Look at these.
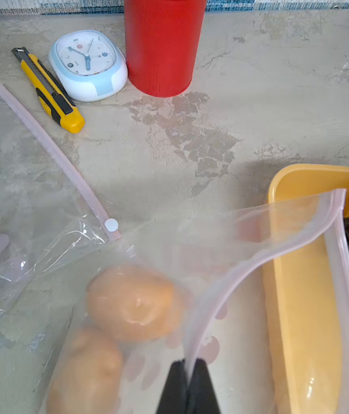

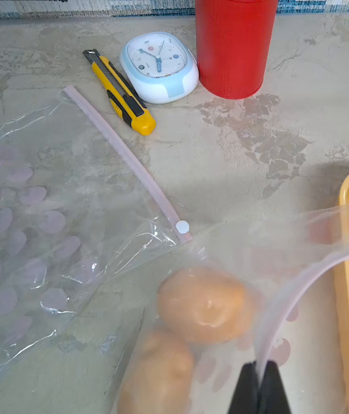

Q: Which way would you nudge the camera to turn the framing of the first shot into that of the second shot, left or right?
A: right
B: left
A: B
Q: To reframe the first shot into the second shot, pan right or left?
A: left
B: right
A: A
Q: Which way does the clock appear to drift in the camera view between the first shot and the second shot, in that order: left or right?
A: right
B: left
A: A
